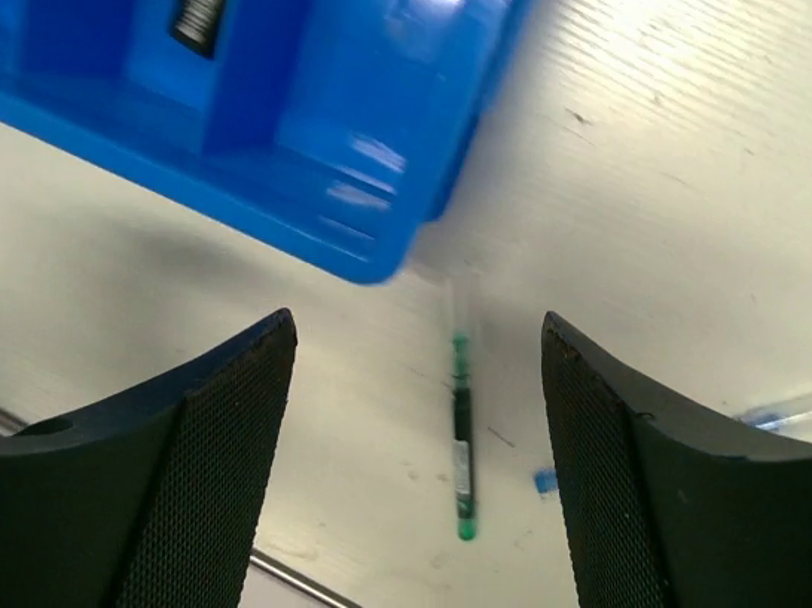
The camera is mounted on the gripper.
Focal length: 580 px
Determine whether the green pen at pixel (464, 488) is positioned to the right of the gripper in the frame. True or false?
true

How far forward must the end effector still travel before its fingertips come level with the blue four-part tray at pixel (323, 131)? Measure in centimetres.
12.8

left/right distance from the fingertips to the blue four-part tray
Measure in centimetres. Positive means right.
-4.7

